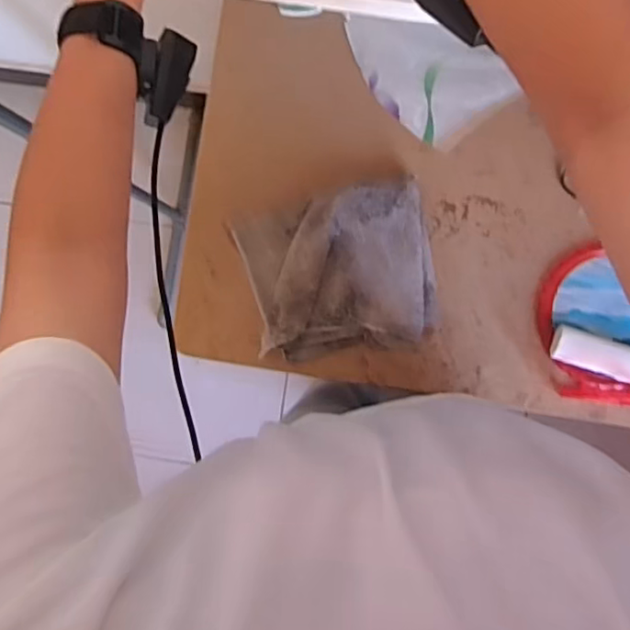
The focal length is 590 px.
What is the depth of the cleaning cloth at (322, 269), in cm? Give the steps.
Edges: (253, 291), (431, 256)
Actual span ≈ 22.1 cm
Span in pixels = √((431 - 253)² + (291 - 256)²) = 181 px
Depth = focal length × actual span / span in pixels = 590 × 22.1 / 181 = 72.0 cm
